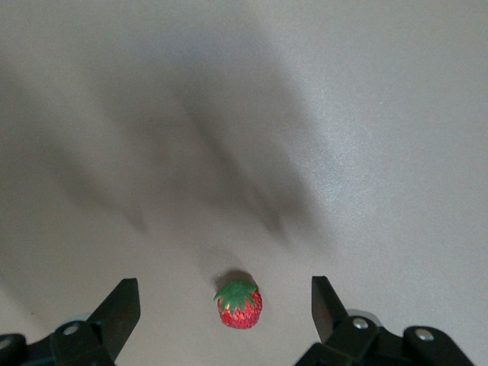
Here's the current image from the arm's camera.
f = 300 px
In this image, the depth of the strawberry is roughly nineteen centimetres.
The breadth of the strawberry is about three centimetres.
